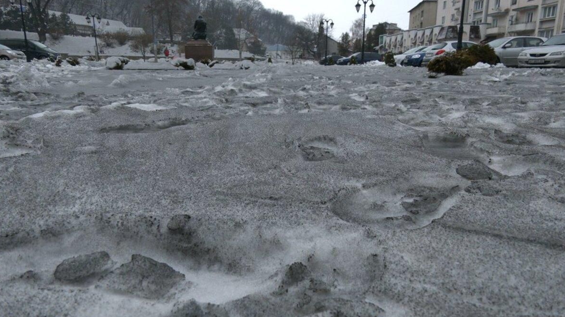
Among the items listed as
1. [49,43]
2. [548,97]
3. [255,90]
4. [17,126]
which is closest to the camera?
[17,126]

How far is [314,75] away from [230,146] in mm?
7642

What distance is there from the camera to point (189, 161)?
1839mm

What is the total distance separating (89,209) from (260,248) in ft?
2.13

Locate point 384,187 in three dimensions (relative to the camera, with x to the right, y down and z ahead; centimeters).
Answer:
(42, 12, 152)

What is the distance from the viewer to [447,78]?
23.8 feet

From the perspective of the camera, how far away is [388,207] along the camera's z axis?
134cm

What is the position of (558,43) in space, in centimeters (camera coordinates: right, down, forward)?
(810, -340, 1072)

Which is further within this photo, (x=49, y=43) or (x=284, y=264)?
(x=49, y=43)

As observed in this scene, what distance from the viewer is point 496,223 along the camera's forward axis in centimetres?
119

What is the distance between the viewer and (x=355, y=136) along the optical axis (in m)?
2.30

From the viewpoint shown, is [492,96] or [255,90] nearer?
[492,96]

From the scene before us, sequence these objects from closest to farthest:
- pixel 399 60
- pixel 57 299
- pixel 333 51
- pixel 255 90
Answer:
pixel 57 299 → pixel 255 90 → pixel 399 60 → pixel 333 51

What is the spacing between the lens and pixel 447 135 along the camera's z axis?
2334 mm

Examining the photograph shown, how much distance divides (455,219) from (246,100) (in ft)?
10.6

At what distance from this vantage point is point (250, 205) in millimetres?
1341

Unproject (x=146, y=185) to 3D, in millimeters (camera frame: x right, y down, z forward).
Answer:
(-569, 112, 1515)

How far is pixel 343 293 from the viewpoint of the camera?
0.89m

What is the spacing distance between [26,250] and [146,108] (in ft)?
8.19

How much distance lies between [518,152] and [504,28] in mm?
45036

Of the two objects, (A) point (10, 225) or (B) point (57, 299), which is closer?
(B) point (57, 299)

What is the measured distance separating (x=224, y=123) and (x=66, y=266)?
1773 mm

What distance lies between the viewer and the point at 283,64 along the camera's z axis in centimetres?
1497
